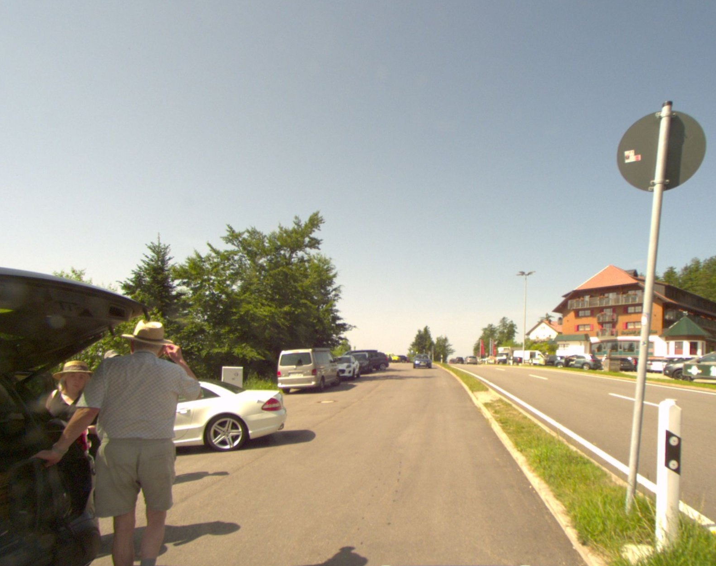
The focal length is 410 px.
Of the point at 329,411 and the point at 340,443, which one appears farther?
the point at 329,411

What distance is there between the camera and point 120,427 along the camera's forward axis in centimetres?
238

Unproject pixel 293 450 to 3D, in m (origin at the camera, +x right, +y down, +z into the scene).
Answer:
(-1.19, 3.10, 7.34)

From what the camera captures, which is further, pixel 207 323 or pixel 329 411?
pixel 207 323

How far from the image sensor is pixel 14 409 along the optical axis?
2.52 m

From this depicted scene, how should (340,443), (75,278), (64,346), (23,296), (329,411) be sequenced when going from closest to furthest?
(64,346), (340,443), (329,411), (23,296), (75,278)

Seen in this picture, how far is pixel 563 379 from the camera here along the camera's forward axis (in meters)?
21.2

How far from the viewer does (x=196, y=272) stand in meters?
21.7

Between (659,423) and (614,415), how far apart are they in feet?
4.22

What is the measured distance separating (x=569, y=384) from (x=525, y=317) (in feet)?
94.7

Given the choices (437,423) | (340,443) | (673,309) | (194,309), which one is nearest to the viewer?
(340,443)

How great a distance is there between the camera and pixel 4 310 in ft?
60.8

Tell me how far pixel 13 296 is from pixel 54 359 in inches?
817

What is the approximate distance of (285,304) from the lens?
24.1 meters

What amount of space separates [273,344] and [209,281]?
4.51 meters

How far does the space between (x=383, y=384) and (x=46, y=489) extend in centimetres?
1932

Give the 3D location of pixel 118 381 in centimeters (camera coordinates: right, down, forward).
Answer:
(-146, 62, 258)

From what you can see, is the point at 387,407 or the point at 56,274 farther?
the point at 56,274

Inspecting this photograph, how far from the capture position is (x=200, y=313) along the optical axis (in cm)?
2522

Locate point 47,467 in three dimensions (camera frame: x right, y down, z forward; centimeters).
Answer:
(-163, 98, 216)

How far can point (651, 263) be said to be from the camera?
291 centimetres

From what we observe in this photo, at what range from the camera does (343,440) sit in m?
8.02

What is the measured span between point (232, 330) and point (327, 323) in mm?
8678
